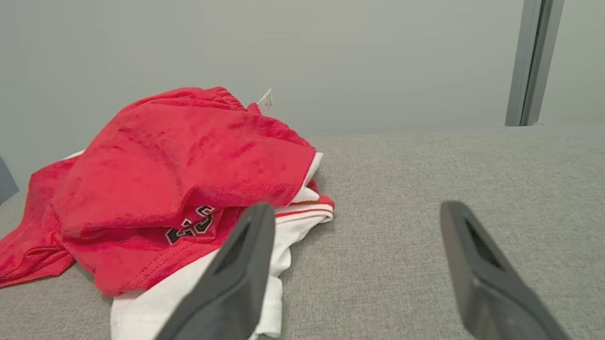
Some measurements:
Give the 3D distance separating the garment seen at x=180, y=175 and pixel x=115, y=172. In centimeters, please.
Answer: That's roughly 7 cm.
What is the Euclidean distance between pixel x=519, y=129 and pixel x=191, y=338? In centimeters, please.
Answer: About 45 cm apart.
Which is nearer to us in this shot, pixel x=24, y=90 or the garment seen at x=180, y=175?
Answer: The garment seen at x=180, y=175 is closer to the camera.
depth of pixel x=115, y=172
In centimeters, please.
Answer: It's roughly 32 cm from the lens.
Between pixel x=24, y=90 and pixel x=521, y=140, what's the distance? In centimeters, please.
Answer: 80 cm or so.
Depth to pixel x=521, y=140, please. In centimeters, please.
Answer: Maybe 40 cm.
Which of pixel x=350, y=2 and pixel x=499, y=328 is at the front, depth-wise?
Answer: Pixel x=499, y=328 is closer to the camera.
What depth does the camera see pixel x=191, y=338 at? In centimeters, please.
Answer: Roughly 7 cm from the viewpoint.
